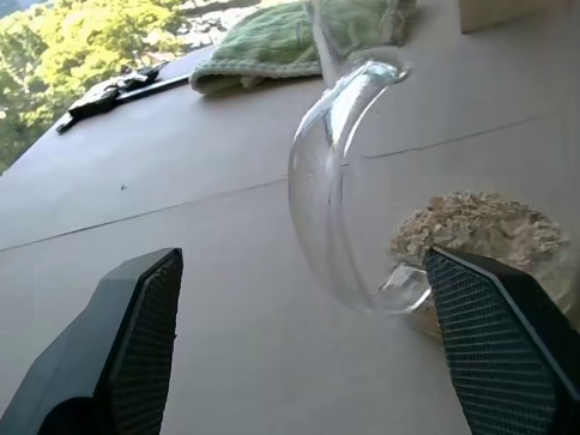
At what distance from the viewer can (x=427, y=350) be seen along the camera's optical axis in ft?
0.462

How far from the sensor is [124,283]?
77mm

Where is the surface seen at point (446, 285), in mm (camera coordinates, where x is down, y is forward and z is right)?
(14, 98, 32)

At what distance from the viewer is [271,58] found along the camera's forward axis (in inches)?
16.35

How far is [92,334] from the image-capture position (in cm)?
6.5

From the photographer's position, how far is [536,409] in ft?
0.210

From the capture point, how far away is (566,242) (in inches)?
5.66

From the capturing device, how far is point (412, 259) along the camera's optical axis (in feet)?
0.528

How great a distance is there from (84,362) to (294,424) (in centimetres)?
9.1

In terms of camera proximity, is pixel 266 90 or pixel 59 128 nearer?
pixel 266 90

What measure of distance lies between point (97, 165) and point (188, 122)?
88 millimetres

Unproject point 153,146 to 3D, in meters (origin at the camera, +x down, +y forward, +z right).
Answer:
(-0.059, 0.392, -0.114)

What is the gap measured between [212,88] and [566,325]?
428mm

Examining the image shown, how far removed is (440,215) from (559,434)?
0.347ft

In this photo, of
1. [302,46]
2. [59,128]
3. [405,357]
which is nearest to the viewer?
[405,357]

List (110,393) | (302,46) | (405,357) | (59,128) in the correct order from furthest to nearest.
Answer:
(59,128) > (302,46) > (405,357) > (110,393)

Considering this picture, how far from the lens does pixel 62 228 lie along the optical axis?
0.321m

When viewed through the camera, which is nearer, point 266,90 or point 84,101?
point 266,90

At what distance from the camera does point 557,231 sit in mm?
145

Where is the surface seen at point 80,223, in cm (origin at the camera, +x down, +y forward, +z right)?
(0.4, 31.6, -14.3)

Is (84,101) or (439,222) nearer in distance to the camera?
(439,222)

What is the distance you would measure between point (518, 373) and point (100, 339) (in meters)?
0.060
